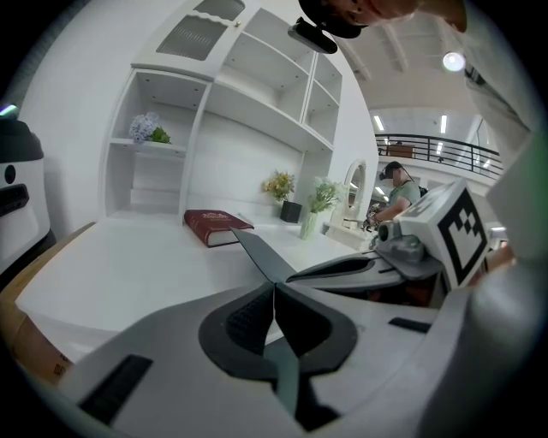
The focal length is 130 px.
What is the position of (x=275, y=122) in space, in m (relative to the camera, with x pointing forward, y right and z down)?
(0.545, 0.011, -0.468)

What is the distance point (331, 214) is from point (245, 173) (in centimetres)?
107.3

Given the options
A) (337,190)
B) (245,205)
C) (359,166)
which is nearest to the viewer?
(337,190)

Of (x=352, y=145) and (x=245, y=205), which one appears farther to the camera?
(x=352, y=145)

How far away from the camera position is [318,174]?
0.78 m

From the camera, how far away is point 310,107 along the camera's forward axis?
0.73 metres

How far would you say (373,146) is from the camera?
1.63m

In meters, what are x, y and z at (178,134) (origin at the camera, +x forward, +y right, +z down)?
(0.457, -0.437, -0.390)

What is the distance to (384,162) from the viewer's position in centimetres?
302.1

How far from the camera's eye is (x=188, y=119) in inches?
17.94

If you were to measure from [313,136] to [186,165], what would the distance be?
1.985 ft

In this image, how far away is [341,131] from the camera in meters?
1.06

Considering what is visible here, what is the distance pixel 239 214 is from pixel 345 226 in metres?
1.10

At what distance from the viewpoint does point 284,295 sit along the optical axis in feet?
0.29

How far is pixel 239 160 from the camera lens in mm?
669

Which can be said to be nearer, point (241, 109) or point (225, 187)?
point (241, 109)

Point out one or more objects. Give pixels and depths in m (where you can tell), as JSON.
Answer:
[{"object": "white tabletop", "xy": [128, 274]}, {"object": "dark red hardcover book", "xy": [216, 227], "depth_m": 0.344}]

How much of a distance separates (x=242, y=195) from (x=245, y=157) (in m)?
0.22
